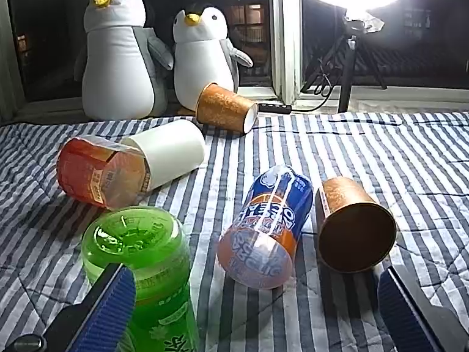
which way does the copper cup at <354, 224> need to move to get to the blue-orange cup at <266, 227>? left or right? Left
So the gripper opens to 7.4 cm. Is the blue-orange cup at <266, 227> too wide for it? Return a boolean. False
